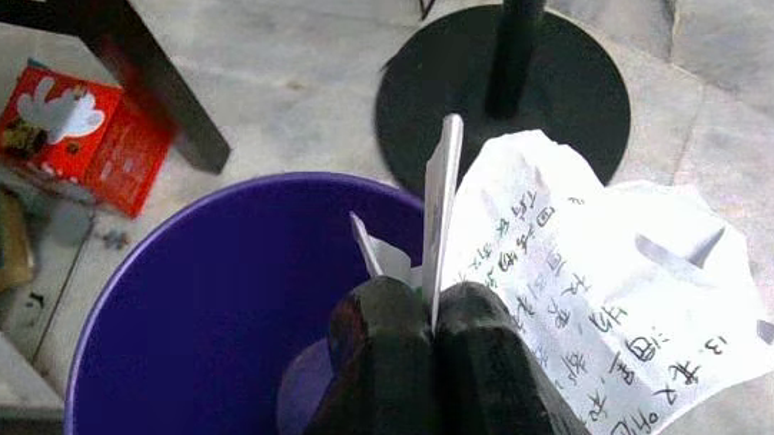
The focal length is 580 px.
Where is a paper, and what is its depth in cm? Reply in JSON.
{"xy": [625, 286], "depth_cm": 12.0}
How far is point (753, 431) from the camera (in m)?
0.61
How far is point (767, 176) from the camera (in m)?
0.66
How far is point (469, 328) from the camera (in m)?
0.08
